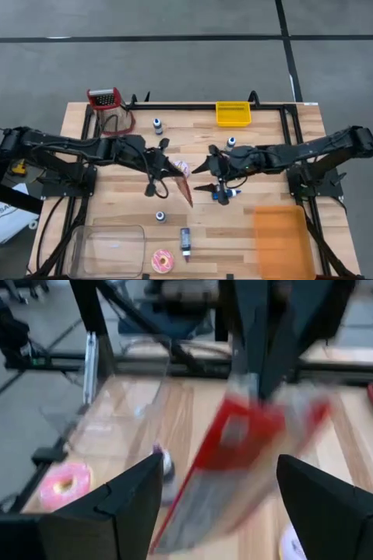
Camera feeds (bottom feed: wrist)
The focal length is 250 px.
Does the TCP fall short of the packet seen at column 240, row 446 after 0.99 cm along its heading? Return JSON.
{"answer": true}
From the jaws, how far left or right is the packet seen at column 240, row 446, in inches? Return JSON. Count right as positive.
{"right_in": 0.5}
